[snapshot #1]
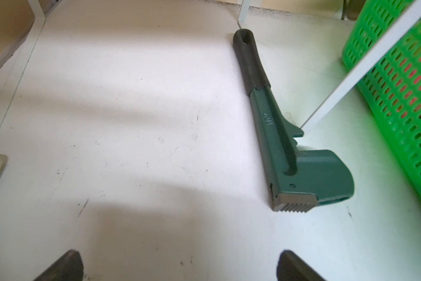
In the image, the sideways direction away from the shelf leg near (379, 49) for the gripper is left.
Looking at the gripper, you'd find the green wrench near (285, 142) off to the right in this shot.
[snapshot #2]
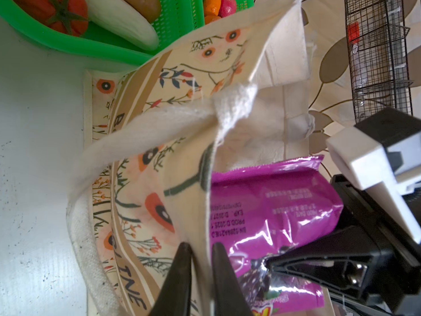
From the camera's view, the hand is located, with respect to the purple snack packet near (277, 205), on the left.
